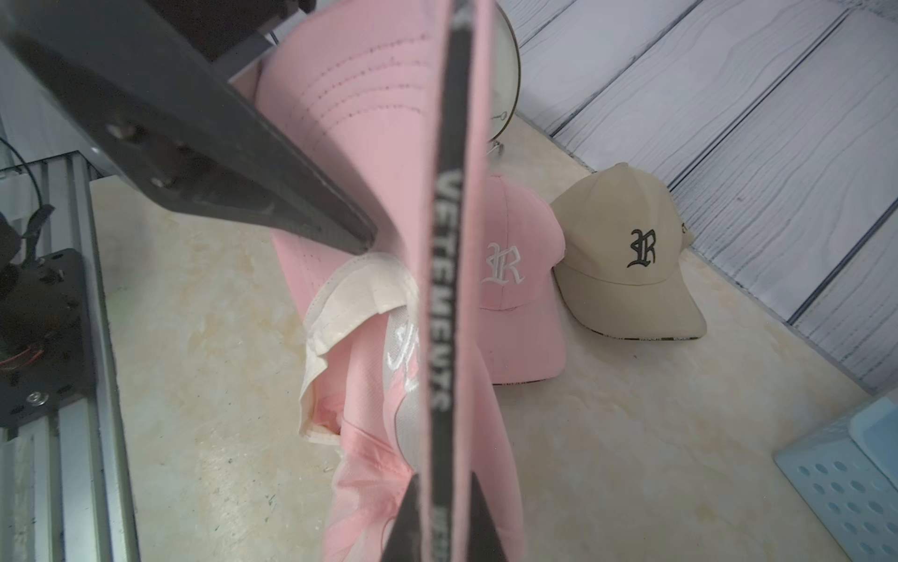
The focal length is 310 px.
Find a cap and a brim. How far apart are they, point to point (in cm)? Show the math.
Cap: at (625, 293), depth ~ 36.6 cm
Brim: at (656, 311), depth ~ 35.1 cm
Difference in the image plane ~ 3.2 cm
Depth difference = 36.6 - 35.1 = 1.5 cm
Total distance = sqrt(difference in the image plane**2 + depth difference**2) = sqrt(3.2**2 + 1.5**2) = 3.5 cm
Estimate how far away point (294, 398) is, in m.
0.317
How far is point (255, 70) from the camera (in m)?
0.103
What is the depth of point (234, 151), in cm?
7.6
